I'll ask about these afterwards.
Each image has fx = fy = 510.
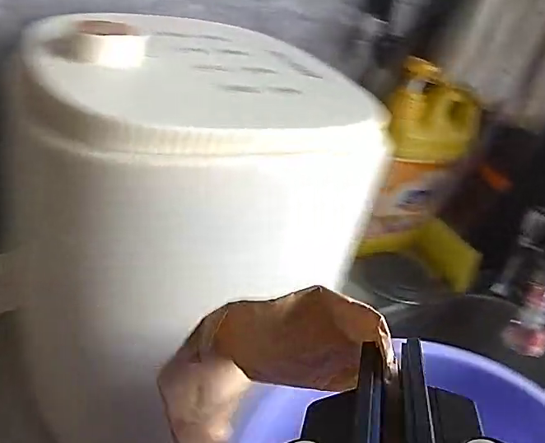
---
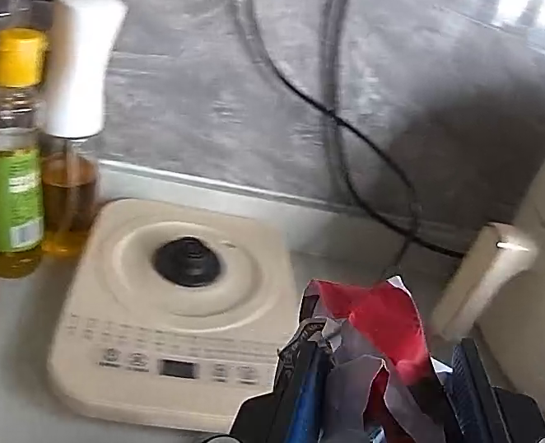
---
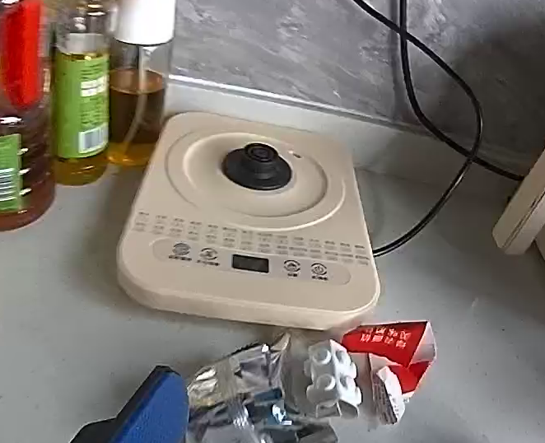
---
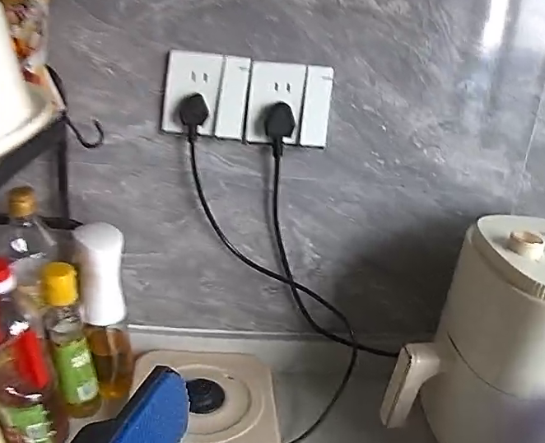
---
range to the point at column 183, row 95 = 510 millimetres
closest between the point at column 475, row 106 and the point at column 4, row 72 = The point at column 4, row 72
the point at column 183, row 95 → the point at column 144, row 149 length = 74 millimetres
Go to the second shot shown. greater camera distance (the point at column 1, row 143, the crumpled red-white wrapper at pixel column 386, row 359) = The point at column 1, row 143
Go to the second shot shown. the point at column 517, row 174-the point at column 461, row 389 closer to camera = The point at column 461, row 389
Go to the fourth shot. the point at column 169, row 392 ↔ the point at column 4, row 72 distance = 213 millimetres
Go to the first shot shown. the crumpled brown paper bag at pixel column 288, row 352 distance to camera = 130 millimetres
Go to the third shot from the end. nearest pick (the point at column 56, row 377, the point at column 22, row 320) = The point at column 56, row 377
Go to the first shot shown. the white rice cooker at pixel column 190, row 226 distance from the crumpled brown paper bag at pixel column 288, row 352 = 91 millimetres
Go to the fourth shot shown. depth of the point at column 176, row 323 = 629 millimetres
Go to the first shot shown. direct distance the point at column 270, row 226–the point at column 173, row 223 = 48 millimetres
